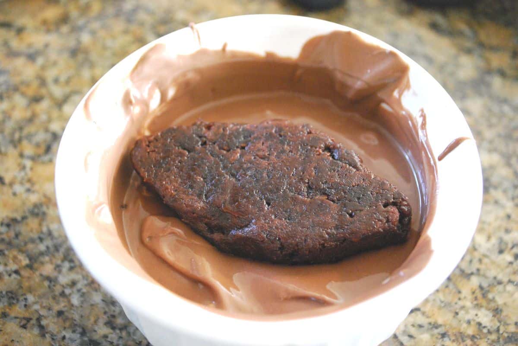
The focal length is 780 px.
To fit around the chocolate brownie piece, the fingers should spread 1.4 inches.
Measured along its longest side, the chocolate brownie piece is about 2.8 inches.
